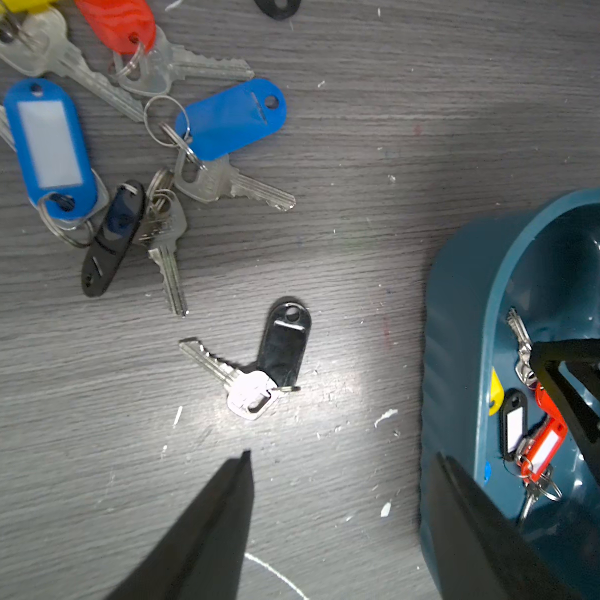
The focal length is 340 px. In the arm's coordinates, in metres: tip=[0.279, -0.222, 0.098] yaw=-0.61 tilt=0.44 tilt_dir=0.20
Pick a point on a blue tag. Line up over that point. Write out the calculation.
Blue tag: at (243, 113)
Where the gripper would land: (283, 370)
Offset right in the image ≈ -0.015 m
Offset up in the image ≈ 0.113 m
Image right, in the arm's axes = (cos(yaw), sin(yaw)) = (cos(-0.61), sin(-0.61)) = (0.820, -0.573)
Image up, in the arm's axes = (-sin(yaw), cos(yaw)) = (0.573, 0.820)
Move = offset right · image right + offset up · image up = -0.015 · (0.820, -0.573) + 0.113 · (0.573, 0.820) = (0.052, 0.101) m
Goal = tip + move = (0.279, -0.222) + (0.052, 0.101) = (0.331, -0.121) m
Distance to move = √(0.052² + 0.101²) = 0.114 m
Already lined up (within 0.02 m)? 0.114 ≥ 0.02, so no
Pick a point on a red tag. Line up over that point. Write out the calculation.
Red tag: at (120, 19)
Where the gripper would land: (283, 370)
Offset right in the image ≈ -0.059 m
Offset up in the image ≈ 0.139 m
Image right, in the arm's axes = (cos(yaw), sin(yaw)) = (cos(-0.61), sin(-0.61)) = (0.820, -0.573)
Image up, in the arm's axes = (-sin(yaw), cos(yaw)) = (0.573, 0.820)
Move = offset right · image right + offset up · image up = -0.059 · (0.820, -0.573) + 0.139 · (0.573, 0.820) = (0.031, 0.148) m
Goal = tip + move = (0.279, -0.222) + (0.031, 0.148) = (0.310, -0.074) m
Distance to move = √(0.031² + 0.148²) = 0.151 m
Already lined up (within 0.02 m)? 0.151 ≥ 0.02, so no
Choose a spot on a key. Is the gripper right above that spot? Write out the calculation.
Key: at (50, 55)
Where the gripper would land: (283, 370)
Offset right in the image ≈ -0.085 m
Offset up in the image ≈ 0.126 m
Image right, in the arm's axes = (cos(yaw), sin(yaw)) = (cos(-0.61), sin(-0.61)) = (0.820, -0.573)
Image up, in the arm's axes = (-sin(yaw), cos(yaw)) = (0.573, 0.820)
Move = offset right · image right + offset up · image up = -0.085 · (0.820, -0.573) + 0.126 · (0.573, 0.820) = (0.002, 0.152) m
Goal = tip + move = (0.279, -0.222) + (0.002, 0.152) = (0.281, -0.070) m
Distance to move = √(0.002² + 0.152²) = 0.152 m
Lined up (within 0.02 m)? 0.152 ≥ 0.02, so no
